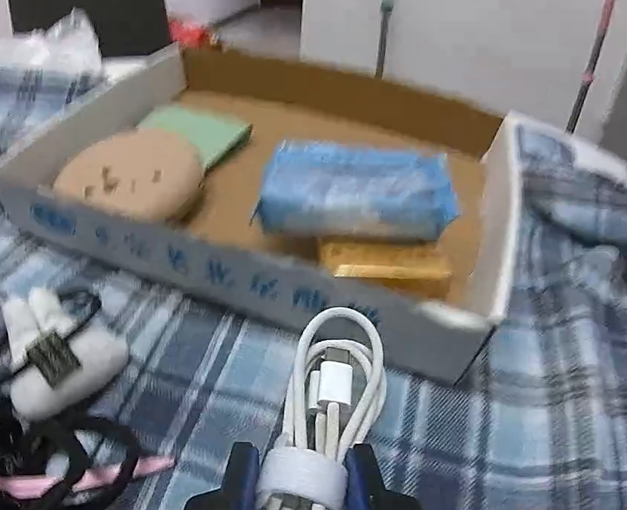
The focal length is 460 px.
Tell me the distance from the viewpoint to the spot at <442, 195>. 177 millimeters.
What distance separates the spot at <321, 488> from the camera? 99 millimeters.
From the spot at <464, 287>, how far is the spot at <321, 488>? 132 millimeters.
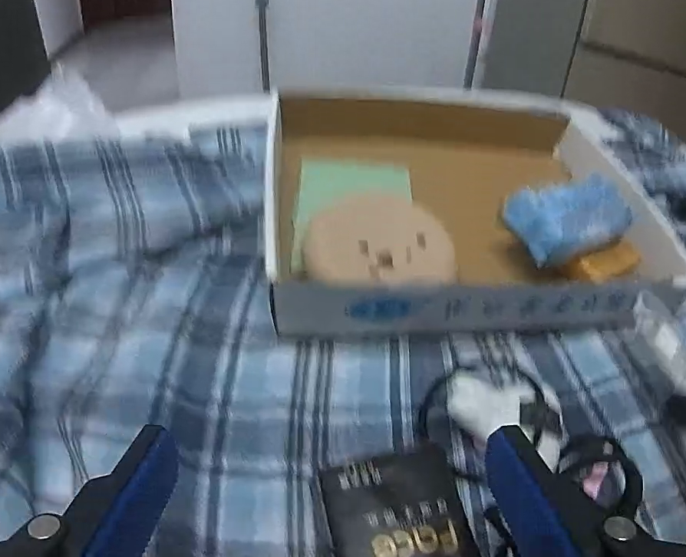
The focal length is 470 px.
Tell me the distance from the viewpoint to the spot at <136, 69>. 2442 millimeters.
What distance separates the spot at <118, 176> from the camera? 252 millimeters.
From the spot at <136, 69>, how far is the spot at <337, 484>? 2921 millimeters.
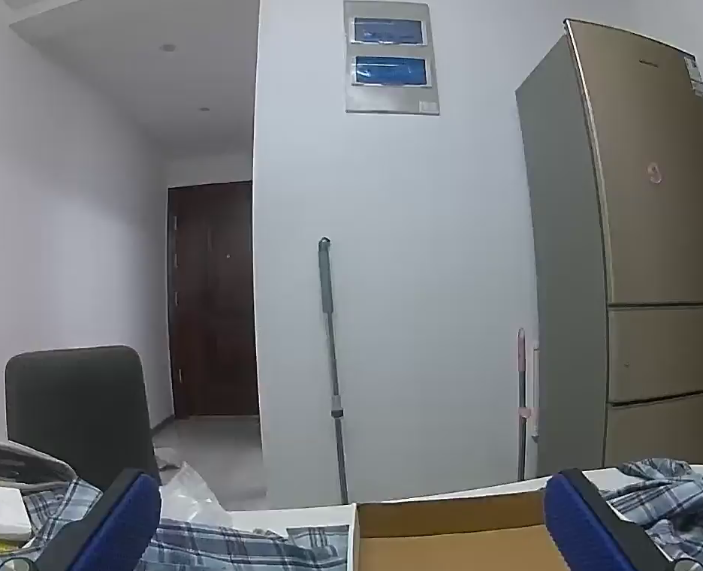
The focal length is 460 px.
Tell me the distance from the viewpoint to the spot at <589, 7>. 1628 millimeters.
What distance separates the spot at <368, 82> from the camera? 1538 millimeters.
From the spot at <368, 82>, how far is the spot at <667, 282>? 1165 millimeters.
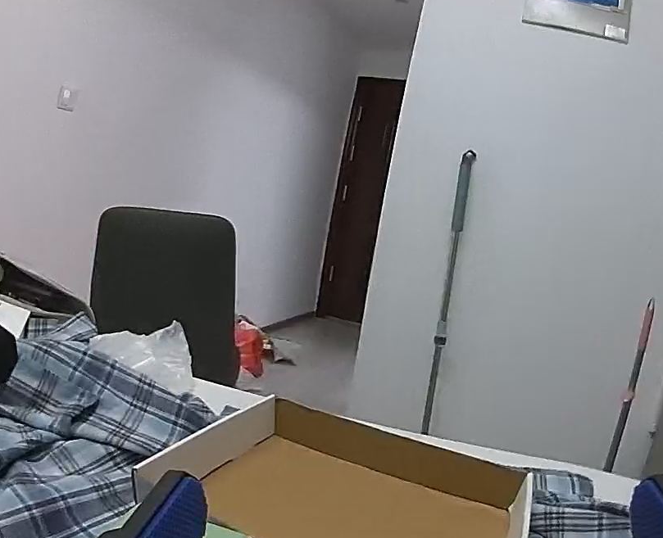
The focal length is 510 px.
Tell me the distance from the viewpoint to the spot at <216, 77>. 2566 millimeters.
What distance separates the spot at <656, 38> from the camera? 1171 millimeters.
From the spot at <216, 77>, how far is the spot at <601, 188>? 2069 millimeters.
